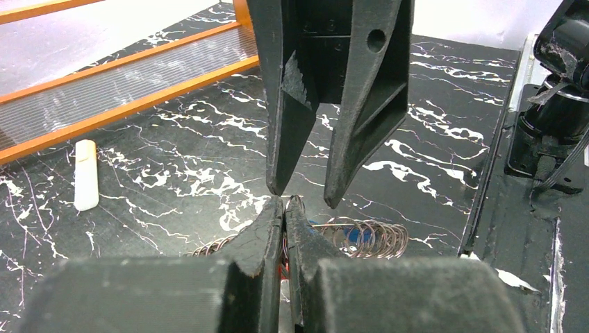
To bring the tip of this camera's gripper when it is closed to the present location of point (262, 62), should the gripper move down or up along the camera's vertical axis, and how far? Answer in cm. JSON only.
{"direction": "up", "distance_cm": 7.3}

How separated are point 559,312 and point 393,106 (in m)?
0.216

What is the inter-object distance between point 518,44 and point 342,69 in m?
0.590

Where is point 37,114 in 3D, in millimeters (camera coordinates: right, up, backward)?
(-385, 85, -453)

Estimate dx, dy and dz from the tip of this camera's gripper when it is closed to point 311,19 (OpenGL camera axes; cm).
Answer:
(1.4, 9.8, -1.0)

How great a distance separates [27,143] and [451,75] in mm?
620

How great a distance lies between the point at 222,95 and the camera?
1.573ft

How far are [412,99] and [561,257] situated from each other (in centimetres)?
25.9

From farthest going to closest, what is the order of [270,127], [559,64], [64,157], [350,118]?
[64,157] → [559,64] → [270,127] → [350,118]

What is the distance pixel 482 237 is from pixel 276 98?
0.250 metres

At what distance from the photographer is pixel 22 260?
29.3cm

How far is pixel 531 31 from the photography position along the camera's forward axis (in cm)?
54.8

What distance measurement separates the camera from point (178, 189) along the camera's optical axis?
0.345 metres

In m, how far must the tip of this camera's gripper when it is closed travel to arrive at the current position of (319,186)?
0.190

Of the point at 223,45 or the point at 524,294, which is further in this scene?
the point at 223,45

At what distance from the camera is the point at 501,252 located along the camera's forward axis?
0.271 meters

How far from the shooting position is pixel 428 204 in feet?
1.015

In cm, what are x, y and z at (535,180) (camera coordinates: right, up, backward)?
(26.4, -1.1, -31.8)

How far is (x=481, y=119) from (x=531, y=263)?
0.208 metres

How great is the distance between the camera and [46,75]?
1.763ft

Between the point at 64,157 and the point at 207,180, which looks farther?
the point at 64,157

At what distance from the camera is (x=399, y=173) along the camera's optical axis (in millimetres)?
341

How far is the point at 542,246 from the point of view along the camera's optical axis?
0.891 feet

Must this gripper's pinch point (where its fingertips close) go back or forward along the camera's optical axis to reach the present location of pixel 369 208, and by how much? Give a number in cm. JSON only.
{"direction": "forward", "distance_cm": 16.1}

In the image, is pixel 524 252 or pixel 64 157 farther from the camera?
pixel 64 157

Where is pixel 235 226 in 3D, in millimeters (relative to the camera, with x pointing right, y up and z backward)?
(-55, -58, -306)

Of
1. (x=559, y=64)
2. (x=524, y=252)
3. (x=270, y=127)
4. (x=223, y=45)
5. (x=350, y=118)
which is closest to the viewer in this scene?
(x=350, y=118)
